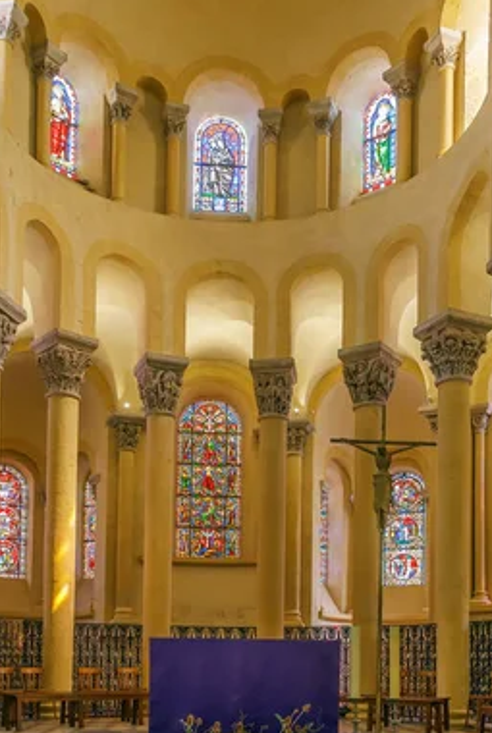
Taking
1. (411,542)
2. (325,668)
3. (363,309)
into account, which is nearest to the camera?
(325,668)

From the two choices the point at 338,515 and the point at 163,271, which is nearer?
the point at 163,271

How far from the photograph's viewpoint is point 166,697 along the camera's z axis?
573 inches

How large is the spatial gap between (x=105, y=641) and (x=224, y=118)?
10.7m

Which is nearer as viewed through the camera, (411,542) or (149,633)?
(149,633)

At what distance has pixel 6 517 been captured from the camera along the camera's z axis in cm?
3437

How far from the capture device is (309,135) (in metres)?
27.7

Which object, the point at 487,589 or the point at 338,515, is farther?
the point at 338,515

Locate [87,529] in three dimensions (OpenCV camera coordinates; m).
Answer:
(-3.71, 3.81, 33.92)

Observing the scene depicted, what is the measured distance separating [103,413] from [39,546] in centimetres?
368

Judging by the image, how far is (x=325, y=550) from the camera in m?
34.8

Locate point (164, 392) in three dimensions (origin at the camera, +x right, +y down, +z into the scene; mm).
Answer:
(-1490, 476, 26436)

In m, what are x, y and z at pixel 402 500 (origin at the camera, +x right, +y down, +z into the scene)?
(3.70, 3.17, 34.18)

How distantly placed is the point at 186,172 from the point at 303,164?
2.30 meters

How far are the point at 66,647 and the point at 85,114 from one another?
9843mm

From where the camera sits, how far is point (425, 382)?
31462mm

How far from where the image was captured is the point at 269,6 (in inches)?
1073

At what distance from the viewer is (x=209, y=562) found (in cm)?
3206

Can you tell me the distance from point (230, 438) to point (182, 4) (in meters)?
10.5

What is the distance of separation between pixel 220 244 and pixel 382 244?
11.3 feet

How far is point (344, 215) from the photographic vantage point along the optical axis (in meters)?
26.4

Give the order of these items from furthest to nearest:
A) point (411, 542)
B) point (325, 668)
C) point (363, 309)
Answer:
point (411, 542)
point (363, 309)
point (325, 668)

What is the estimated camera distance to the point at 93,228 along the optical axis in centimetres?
2589
